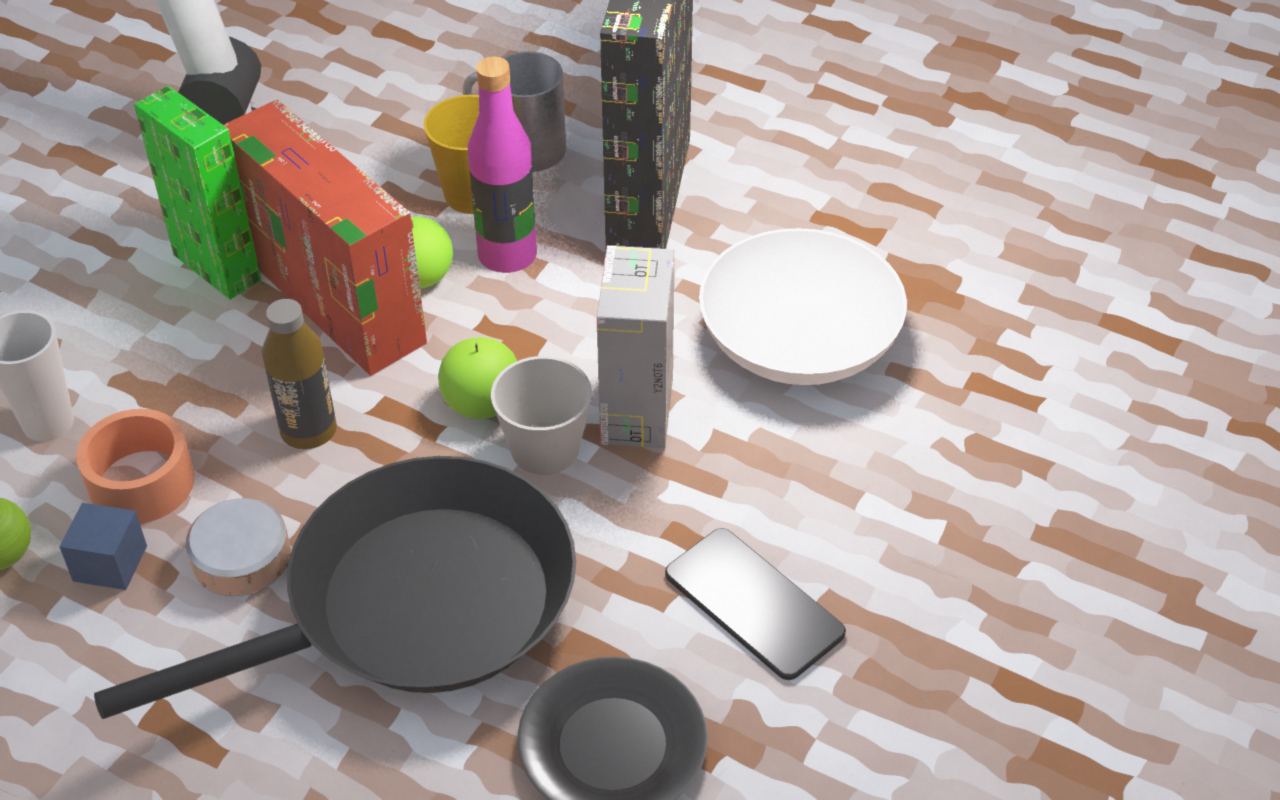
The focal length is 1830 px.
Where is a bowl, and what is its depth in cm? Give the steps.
Location: (802, 305)
Edge pixels: (701, 307), (905, 307)
Size in pixels = 905 − 701 = 204 px
True size ≈ 19.2 cm
Depth = focal length × true size ÷ size in pixels = 1830 × 19.2 ÷ 204 = 172.2 cm
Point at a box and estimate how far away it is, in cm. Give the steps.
Location: (635, 346)
Edge pixels: (633, 445), (636, 247)
Size in pixels = √((636 − 633)² + (445 − 247)²) = 198 px
True size ≈ 18.4 cm
Depth = focal length × true size ÷ size in pixels = 1830 × 18.4 ÷ 198 = 170.1 cm
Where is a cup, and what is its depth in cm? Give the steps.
Location: (34, 375)
Edge pixels: (17, 311), (44, 440)
Size in pixels = √((44 − 17)² + (440 − 311)²) = 132 px
True size ≈ 12.0 cm
Depth = focal length × true size ÷ size in pixels = 1830 × 12.0 ÷ 132 = 166.4 cm
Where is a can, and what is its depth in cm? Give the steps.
Location: (238, 547)
Edge pixels: (189, 558), (287, 535)
Size in pixels = √((287 − 189)² + (558 − 535)²) = 101 px
True size ≈ 8.3 cm
Depth = focal length × true size ÷ size in pixels = 1830 × 8.3 ÷ 101 = 150.4 cm
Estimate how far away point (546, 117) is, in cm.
187.9
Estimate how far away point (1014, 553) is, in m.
1.582
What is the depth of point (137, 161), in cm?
193.9
